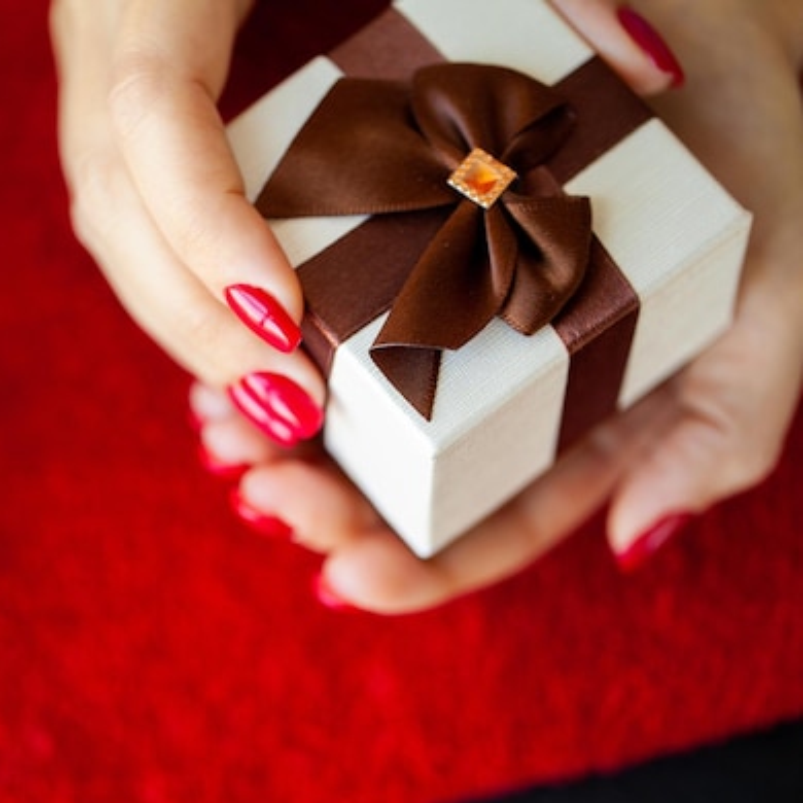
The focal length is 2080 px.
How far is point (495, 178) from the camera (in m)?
0.293
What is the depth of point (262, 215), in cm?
30.2
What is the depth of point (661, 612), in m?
0.370
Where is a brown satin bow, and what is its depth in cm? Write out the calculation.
Position in the image: (414, 176)
Edge pixels: (369, 81), (526, 332)
Span in pixels = √((526 − 369)² + (332 − 81)²) = 296 px
Physical span ≈ 4.2 cm
Depth = focal length × physical span / span in pixels = 2080 × 4.2 / 296 = 29.5 cm
